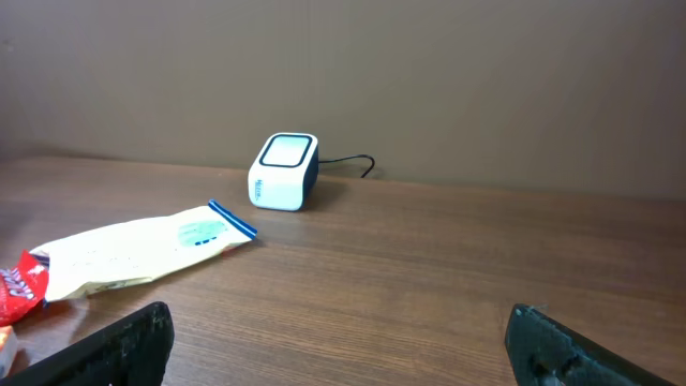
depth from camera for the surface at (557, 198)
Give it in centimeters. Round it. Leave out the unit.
54
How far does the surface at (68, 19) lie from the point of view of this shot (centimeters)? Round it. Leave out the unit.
65
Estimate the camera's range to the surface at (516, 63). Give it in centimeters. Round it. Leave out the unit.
51
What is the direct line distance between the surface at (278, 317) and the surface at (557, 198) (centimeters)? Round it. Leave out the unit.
47
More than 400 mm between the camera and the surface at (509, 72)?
yes
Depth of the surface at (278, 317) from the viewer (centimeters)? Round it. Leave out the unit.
34
